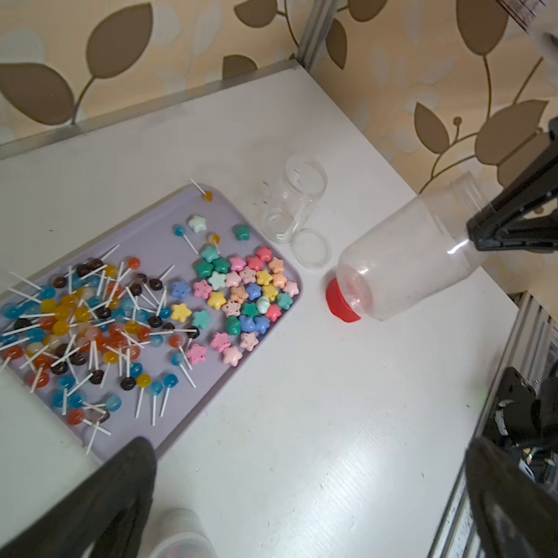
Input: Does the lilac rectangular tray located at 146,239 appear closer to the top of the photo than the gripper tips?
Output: Yes.
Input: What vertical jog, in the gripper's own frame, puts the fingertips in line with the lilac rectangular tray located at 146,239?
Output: The gripper should go 0.053 meters down.
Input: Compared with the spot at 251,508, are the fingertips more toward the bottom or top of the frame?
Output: The fingertips are closer to the top edge than the spot at 251,508.
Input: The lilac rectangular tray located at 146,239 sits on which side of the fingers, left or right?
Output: Left!
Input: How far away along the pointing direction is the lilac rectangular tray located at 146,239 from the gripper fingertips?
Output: It's 0.322 meters.
